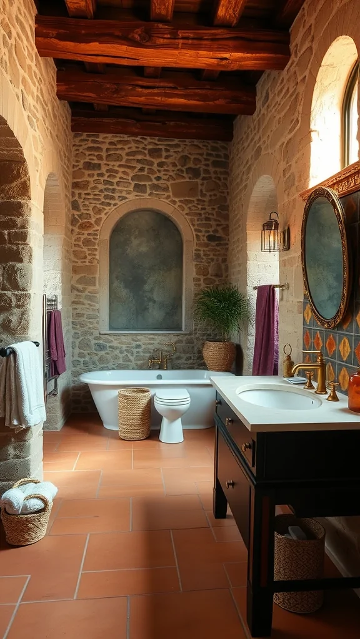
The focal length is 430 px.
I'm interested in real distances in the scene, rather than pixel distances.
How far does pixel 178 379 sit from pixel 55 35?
12.0ft

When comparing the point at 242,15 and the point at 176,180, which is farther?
the point at 176,180

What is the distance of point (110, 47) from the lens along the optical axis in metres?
3.35

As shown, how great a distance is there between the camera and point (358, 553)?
212 centimetres

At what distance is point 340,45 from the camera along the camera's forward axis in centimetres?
260

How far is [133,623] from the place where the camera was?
1897 mm

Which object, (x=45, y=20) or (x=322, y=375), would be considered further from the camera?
(x=45, y=20)

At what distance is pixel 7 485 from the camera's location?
2922 mm

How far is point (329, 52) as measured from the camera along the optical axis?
105 inches

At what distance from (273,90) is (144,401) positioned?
10.5ft

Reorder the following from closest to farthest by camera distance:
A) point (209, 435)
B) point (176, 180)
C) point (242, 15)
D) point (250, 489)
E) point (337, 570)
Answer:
point (250, 489) < point (337, 570) < point (242, 15) < point (209, 435) < point (176, 180)

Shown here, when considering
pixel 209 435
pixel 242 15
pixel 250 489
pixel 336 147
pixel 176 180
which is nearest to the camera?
pixel 250 489

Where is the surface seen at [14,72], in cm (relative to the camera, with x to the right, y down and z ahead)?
(-104, -155, 267)

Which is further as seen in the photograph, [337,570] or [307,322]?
[307,322]

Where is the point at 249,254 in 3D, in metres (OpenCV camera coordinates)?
(0.78, -0.73, 4.80)

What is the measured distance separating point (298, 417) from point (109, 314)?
4.30 metres

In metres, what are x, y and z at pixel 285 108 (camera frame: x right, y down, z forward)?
(0.85, -1.72, 3.45)

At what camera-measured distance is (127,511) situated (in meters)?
2.91

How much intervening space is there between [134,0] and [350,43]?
5.83 feet

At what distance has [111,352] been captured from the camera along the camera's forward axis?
5.61 meters

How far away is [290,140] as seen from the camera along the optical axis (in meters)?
3.31

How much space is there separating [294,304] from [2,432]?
7.45ft

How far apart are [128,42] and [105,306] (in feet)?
10.1
